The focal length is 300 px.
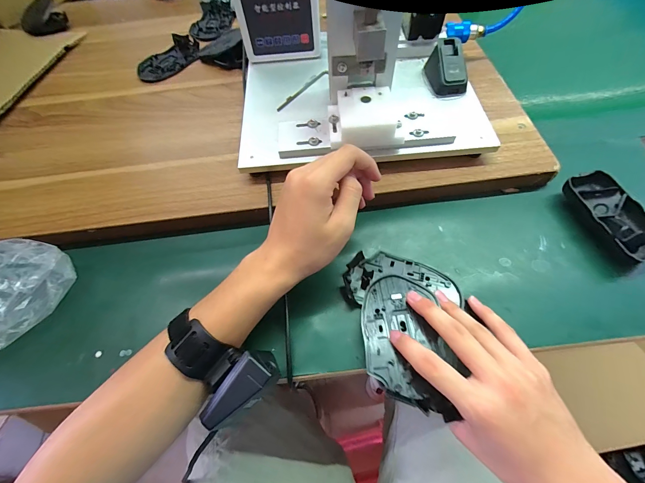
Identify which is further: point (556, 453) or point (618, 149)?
point (618, 149)

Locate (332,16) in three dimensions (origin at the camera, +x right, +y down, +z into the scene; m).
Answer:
(0.009, -0.220, 0.290)

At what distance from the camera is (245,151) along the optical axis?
35.4 cm

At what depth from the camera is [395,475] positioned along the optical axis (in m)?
0.40

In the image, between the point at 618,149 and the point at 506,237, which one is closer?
the point at 506,237

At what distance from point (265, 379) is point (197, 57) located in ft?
1.74

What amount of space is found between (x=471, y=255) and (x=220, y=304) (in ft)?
0.88

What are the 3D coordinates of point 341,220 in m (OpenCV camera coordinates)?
(0.016, -0.018, 0.251)

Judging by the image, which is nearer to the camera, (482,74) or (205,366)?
(205,366)

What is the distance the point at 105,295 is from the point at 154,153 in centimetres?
19.7

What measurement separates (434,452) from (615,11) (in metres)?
1.17

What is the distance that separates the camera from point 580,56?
0.89 metres

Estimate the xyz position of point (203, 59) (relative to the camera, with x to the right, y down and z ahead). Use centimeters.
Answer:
(-20.1, -30.7, 49.9)

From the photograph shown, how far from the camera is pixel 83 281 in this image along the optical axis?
1.120ft

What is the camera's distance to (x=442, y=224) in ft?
1.15

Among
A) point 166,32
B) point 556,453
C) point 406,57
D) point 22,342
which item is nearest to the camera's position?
point 556,453

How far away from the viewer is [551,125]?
41.8cm

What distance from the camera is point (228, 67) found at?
18.64 inches

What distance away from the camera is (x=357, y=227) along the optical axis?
13.59 inches

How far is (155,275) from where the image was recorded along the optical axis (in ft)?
1.15

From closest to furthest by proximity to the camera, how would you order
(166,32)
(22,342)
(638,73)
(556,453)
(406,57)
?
(556,453)
(22,342)
(406,57)
(166,32)
(638,73)

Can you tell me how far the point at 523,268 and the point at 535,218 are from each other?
0.07 m

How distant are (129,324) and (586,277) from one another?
0.50 metres
